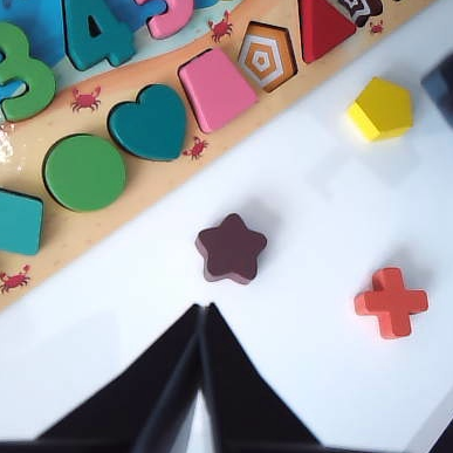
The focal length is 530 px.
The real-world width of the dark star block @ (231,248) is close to 3.4 cm.
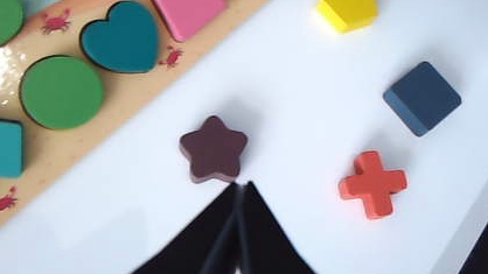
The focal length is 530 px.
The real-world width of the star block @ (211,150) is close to 3.3 cm.
